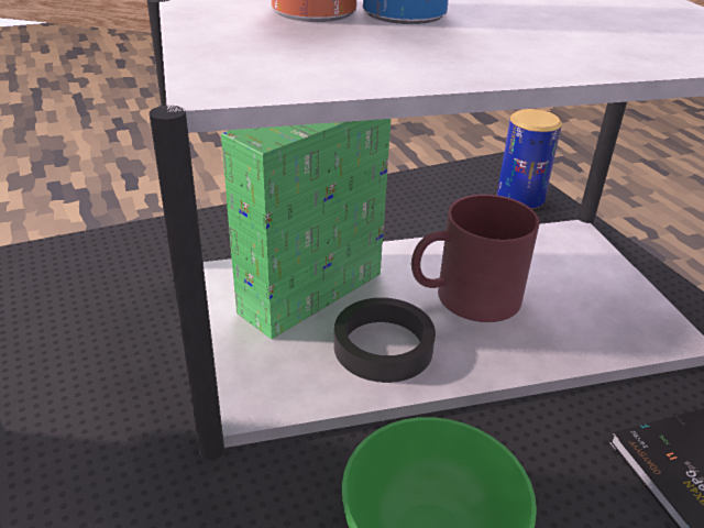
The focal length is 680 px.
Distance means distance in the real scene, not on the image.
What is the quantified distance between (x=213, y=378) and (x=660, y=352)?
17.36 inches

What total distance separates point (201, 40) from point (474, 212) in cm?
34.6

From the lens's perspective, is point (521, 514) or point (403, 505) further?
point (403, 505)

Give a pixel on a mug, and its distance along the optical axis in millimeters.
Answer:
[480, 262], 667 millimeters

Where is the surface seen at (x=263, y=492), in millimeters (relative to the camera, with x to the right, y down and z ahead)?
(-71, 183, 546)

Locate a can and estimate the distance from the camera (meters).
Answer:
(529, 156), 0.878 meters

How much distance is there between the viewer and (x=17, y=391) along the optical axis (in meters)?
0.627

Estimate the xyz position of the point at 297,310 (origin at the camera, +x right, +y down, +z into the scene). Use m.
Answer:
(-0.055, 0.047, 0.684)

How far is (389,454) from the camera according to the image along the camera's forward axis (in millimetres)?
539

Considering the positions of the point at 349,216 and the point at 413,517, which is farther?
the point at 349,216

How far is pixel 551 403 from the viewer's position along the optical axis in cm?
63.5

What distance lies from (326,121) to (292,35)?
0.139m

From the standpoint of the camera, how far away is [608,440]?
601mm

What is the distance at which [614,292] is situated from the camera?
2.484ft

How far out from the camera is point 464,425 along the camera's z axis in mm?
534

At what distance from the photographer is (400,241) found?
828 mm

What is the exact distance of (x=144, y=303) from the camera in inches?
29.05

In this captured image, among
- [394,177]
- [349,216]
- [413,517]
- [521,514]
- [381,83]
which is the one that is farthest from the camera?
[394,177]

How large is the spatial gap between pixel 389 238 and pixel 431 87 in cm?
41.7

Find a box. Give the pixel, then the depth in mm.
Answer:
(304,216), 629 mm
